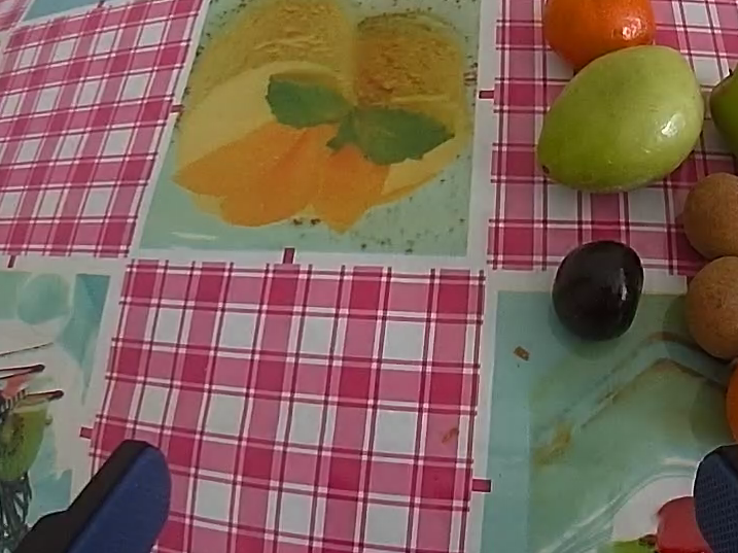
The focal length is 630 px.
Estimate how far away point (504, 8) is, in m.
0.220
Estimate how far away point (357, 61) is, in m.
0.220
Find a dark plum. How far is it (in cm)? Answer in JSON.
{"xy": [601, 275], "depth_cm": 15.8}
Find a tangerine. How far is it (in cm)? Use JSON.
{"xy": [596, 10], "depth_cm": 18.0}
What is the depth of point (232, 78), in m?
0.227
